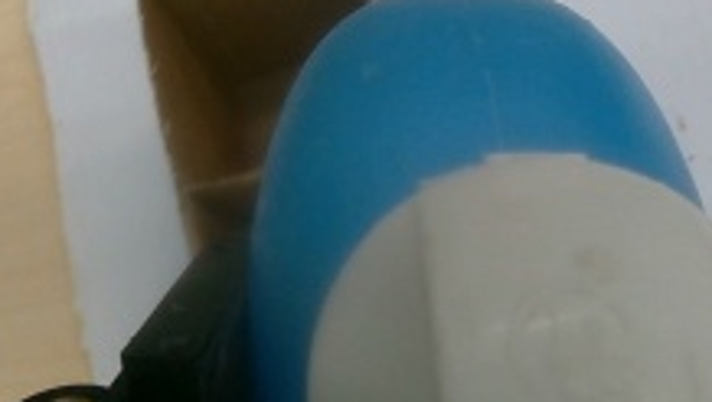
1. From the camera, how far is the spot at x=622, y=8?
0.453 metres
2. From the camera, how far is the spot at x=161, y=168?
0.478 metres
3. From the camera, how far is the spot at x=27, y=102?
0.504 metres
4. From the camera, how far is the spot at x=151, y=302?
0.466 metres
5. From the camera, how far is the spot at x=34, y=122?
0.502 metres
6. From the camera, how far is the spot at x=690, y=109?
0.440 metres
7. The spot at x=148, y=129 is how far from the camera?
0.483 metres
